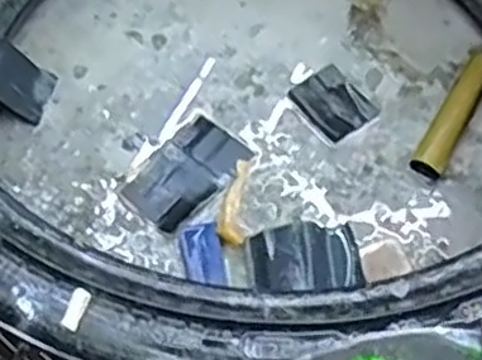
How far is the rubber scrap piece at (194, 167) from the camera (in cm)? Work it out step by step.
Endpoints: (226, 131), (141, 216)
Actual size: about 11.3 cm
Size in the image = sqrt((226 - 141)^2 + (216 - 131)^2) = 120 px
Focal length: about 840 px
Depth = focal length * actual size / size in the image = 840 * 11.3 / 120 = 79.1 cm
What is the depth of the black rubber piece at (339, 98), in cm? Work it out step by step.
Endpoints: (306, 78), (358, 129)
Actual size: about 7.2 cm
Size in the image = sqrt((358 - 306)^2 + (129 - 78)^2) = 73 px
Depth = focal length * actual size / size in the image = 840 * 7.2 / 73 = 82.8 cm
